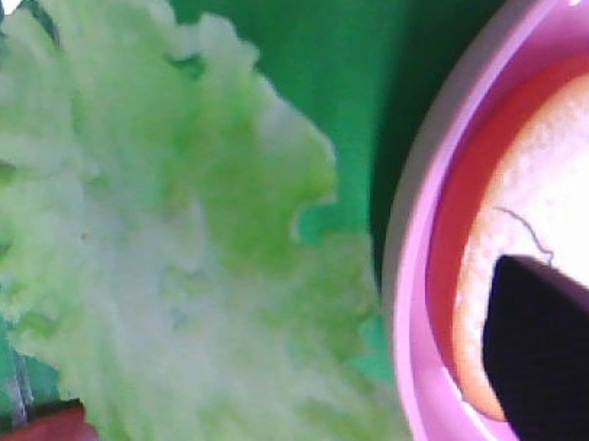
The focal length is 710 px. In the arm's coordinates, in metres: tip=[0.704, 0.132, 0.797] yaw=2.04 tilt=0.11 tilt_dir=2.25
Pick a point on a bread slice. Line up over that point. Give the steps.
Bread slice: pixel (573, 200)
Where the gripper would land: (198, 310)
Error right in the picture: about 0.093 m
Error up in the picture: about -0.001 m
Picture right, in the arm's axes = (cos(yaw), sin(yaw)) = (cos(2.04), sin(2.04)) = (-0.452, 0.892)
Picture up, in the arm's axes = (-sin(yaw), cos(yaw)) = (-0.892, -0.452)
Move = error right * picture right + error up * picture up = 0.093 * (-0.452, 0.892) + (-0.001) * (-0.892, -0.452) = (-0.041, 0.083) m
Target = tip + move = (0.704, 0.132) + (-0.041, 0.083) = (0.663, 0.215) m
Length of the move = sqrt((-0.041)^2 + 0.083^2) = 0.093 m
Lined up already (within 0.02 m)? 0.093 >= 0.02, so no
